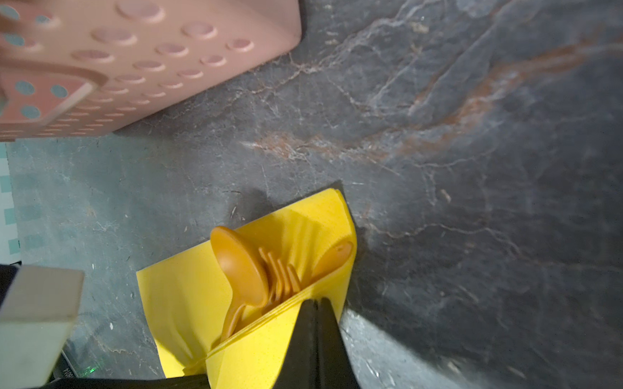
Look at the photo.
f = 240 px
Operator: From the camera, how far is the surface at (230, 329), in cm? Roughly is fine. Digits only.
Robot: 13
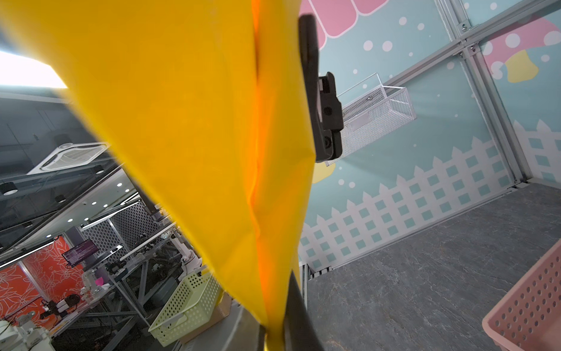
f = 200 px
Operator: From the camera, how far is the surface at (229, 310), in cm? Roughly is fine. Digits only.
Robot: 80
